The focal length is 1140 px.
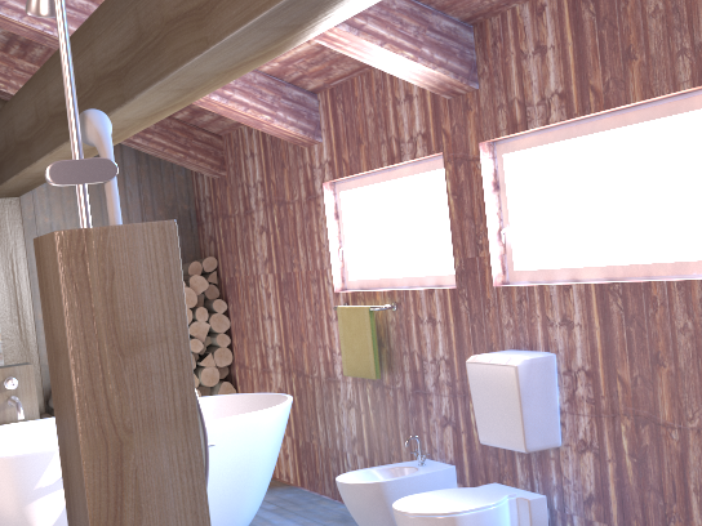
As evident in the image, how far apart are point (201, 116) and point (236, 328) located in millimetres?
1434

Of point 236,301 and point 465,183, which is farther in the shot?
point 236,301

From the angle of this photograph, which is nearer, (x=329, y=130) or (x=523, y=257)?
(x=523, y=257)

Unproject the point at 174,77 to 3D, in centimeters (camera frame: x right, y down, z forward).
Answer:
(-56, -59, 363)

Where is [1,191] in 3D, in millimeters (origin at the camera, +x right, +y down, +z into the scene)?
(-2149, -446, 6922)

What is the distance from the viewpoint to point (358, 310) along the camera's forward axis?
565 cm

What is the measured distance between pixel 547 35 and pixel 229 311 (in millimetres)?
3937

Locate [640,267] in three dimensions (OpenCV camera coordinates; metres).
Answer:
(0.98, 0.02, 4.00)

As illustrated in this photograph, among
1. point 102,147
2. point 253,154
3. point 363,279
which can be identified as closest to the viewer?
point 102,147

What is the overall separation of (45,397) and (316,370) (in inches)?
87.3

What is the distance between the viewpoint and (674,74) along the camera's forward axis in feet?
12.1

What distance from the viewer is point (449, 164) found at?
16.2 ft

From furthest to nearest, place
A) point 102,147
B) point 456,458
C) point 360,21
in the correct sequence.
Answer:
point 456,458 > point 360,21 > point 102,147

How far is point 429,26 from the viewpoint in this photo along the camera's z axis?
15.0ft

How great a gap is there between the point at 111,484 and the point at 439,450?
313 centimetres

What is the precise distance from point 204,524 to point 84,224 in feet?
2.39

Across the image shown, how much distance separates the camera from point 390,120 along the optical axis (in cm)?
536

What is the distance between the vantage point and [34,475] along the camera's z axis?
193 inches

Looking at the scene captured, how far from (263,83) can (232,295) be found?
204 centimetres

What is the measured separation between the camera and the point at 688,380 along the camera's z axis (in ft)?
12.3

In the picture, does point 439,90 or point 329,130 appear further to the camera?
point 329,130

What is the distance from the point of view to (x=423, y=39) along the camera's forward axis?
15.0 feet

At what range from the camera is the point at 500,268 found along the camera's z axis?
4.73 m
